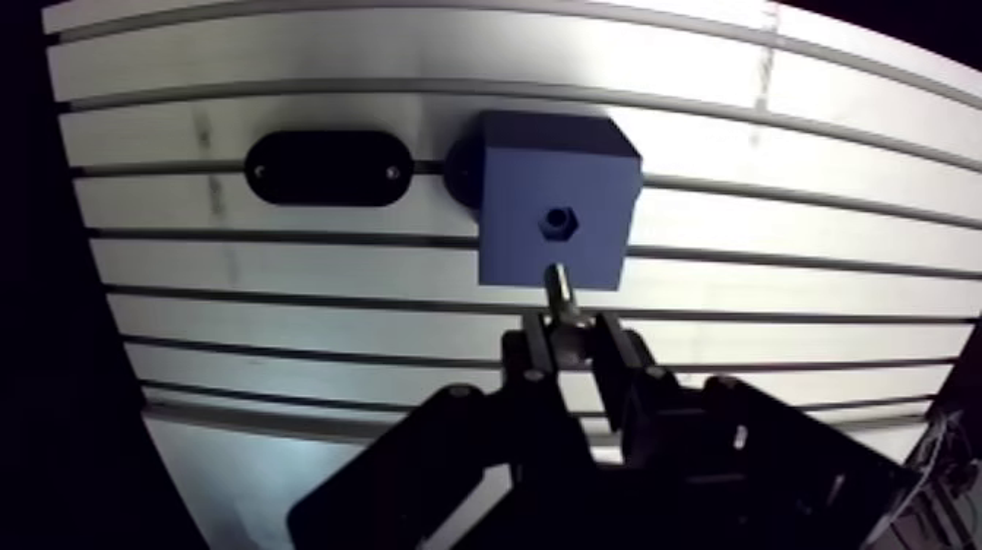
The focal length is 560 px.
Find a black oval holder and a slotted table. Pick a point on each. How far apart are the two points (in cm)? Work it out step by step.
Black oval holder: at (325, 166), depth ≈ 31.7 cm
Slotted table: at (819, 249), depth ≈ 35.0 cm
Difference across the image ≈ 34.1 cm
Depth difference = 35.0 - 31.7 = 3.3 cm
Distance = sqrt(difference across the image^2 + depth difference^2) = sqrt(34.1^2 + 3.3^2) = 34.3 cm
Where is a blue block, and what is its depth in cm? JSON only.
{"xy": [556, 198], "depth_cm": 26.4}
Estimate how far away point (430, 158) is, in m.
0.327
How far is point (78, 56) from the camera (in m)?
0.284
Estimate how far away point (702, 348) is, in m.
0.399
